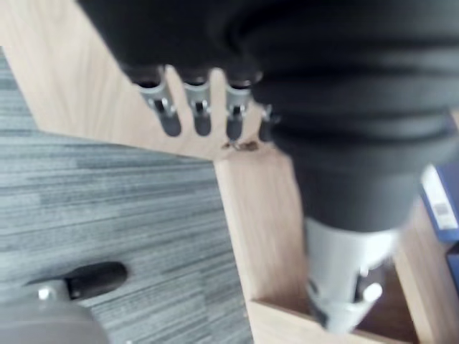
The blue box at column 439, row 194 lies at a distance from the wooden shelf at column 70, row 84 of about 605 millimeters.
